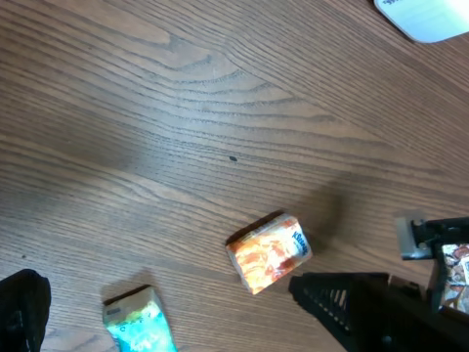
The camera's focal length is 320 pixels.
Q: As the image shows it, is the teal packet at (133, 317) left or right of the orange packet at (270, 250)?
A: Left
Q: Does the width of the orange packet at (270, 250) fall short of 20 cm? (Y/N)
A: Y
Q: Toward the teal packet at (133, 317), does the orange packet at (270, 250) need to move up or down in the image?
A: Down
